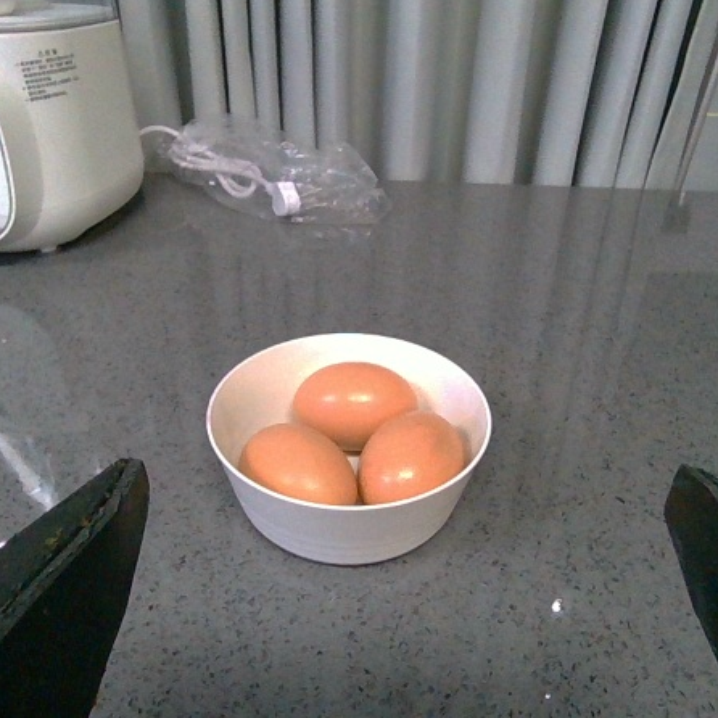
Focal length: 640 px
Estimate the camera-relative 3D coordinates of the egg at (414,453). Units: cm. Axes: x right, y up, z backward. (2.7, -4.5, -25.2)
